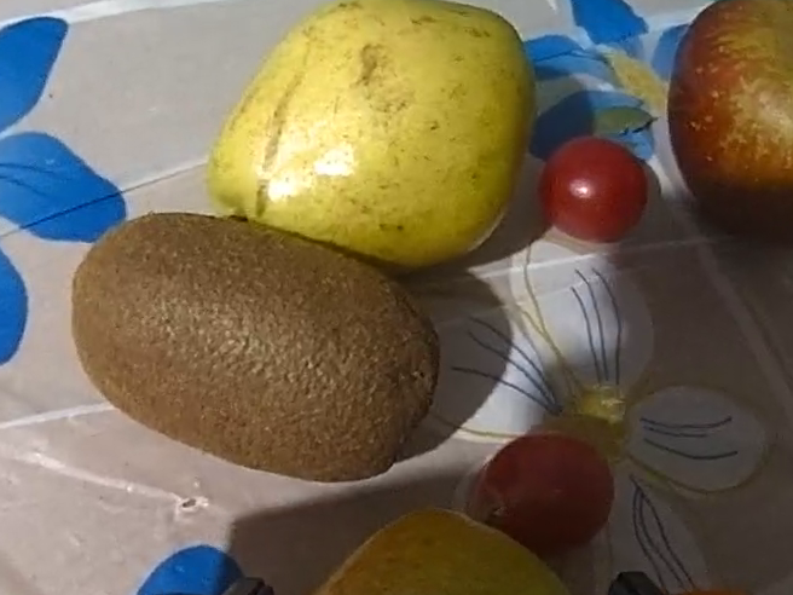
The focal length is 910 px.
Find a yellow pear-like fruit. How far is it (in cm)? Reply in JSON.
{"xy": [376, 134], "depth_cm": 16.6}
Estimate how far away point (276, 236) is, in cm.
16.3
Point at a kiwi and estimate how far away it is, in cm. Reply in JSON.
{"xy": [262, 347], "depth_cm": 15.2}
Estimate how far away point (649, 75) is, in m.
0.264
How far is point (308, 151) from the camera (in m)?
0.167
